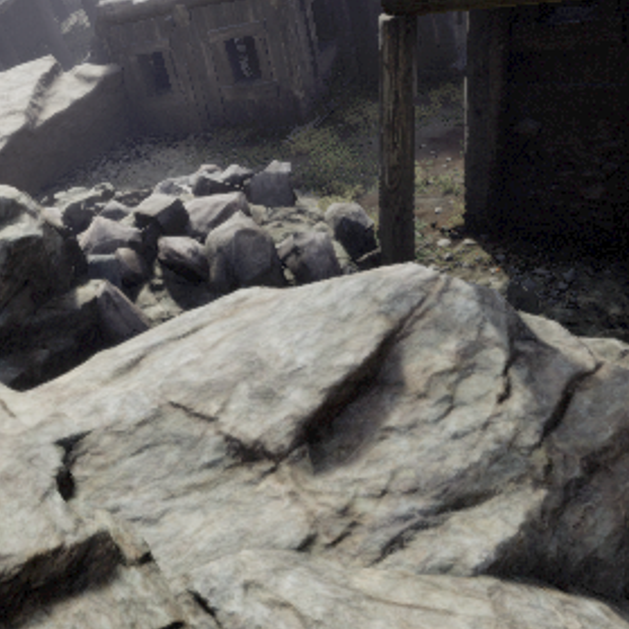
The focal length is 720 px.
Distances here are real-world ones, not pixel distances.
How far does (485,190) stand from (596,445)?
17.6 feet

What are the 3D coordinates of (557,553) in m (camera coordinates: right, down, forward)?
(1.98, 2.01, 6.16)

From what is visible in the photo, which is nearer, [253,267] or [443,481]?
[443,481]

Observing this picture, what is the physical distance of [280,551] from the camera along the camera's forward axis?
5431 mm

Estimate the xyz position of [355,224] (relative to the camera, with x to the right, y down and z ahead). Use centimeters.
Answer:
(52, -126, 1121)

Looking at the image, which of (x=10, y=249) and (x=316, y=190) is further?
(x=316, y=190)

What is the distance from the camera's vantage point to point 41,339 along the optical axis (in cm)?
888

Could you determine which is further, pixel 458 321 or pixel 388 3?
pixel 388 3

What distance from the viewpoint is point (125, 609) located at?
4.80m

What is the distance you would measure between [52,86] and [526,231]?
11.2 metres

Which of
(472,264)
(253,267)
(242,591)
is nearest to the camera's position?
(242,591)

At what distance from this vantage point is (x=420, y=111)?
15594 mm

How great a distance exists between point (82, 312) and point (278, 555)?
209 inches

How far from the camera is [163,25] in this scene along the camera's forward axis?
16.0 m

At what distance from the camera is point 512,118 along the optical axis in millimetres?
10783

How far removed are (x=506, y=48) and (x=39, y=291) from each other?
6725 mm

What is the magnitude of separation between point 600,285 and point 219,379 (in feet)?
18.5

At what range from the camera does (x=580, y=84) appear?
9.95m

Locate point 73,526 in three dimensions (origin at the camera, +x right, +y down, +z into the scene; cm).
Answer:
(-183, 161, 512)

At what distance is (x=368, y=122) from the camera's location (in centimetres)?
1581

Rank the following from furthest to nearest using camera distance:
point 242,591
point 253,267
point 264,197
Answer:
point 264,197
point 253,267
point 242,591

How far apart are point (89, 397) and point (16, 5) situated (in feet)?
81.7

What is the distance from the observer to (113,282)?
1031 centimetres
